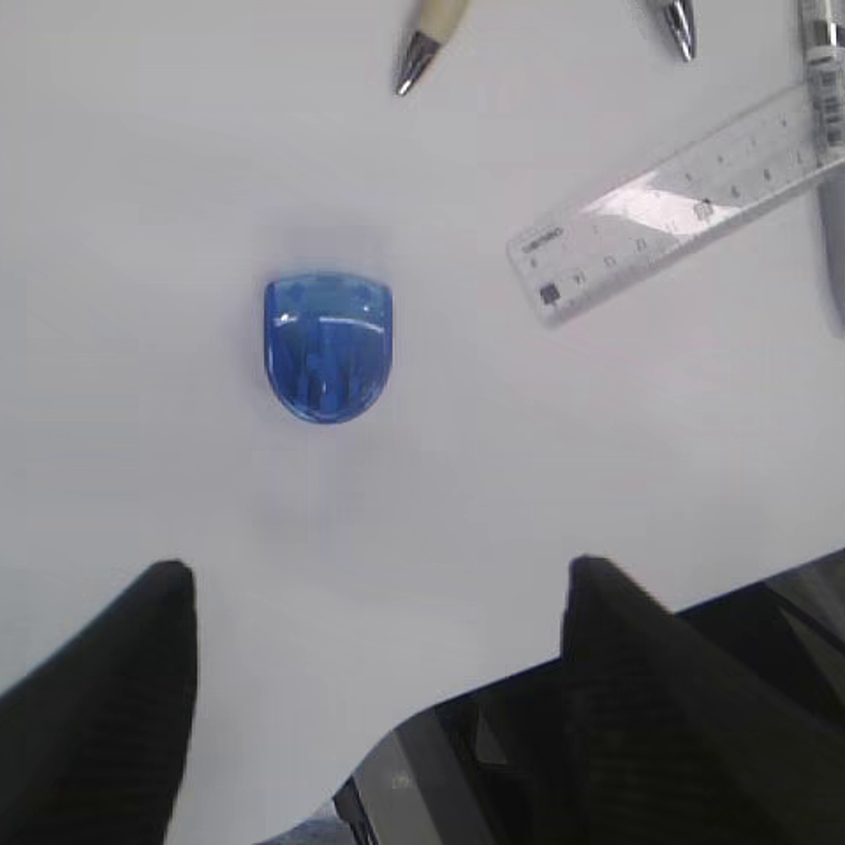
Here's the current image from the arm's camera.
Forward gap along the gripper's pointing direction between gripper tips and the ruler located at column 588, row 250, in inches? Format: JSON
Answer:
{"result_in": 6.2}
What's the fingertip-to-target distance if the target is the grey pen located at column 828, row 44, in inches? Format: JSON
Answer:
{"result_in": 8.8}
Would the gripper have to move left or right to meet the ruler located at column 588, row 250? Format: JSON
Answer:
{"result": "right"}
Please tell me how far I should go up or down in the gripper's frame to center on the ruler located at column 588, row 250. Report lengths in inches. Format: JSON Use signs: + is down.
Answer:
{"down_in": -0.8}
